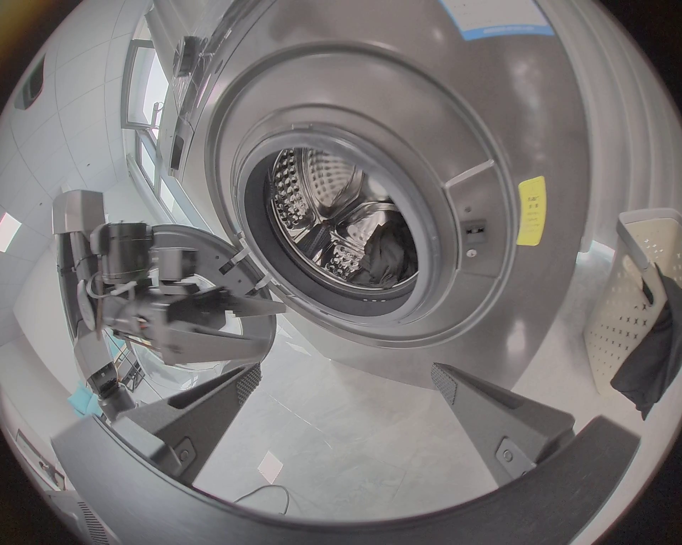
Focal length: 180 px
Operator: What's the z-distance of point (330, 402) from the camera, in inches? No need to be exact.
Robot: 21 inches
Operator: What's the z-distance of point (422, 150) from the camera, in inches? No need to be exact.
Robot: 5 inches
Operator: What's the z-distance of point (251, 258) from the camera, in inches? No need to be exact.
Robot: 15 inches
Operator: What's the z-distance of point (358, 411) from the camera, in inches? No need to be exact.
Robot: 18 inches
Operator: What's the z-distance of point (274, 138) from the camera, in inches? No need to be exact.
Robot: 6 inches
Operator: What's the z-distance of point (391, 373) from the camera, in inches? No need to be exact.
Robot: 18 inches
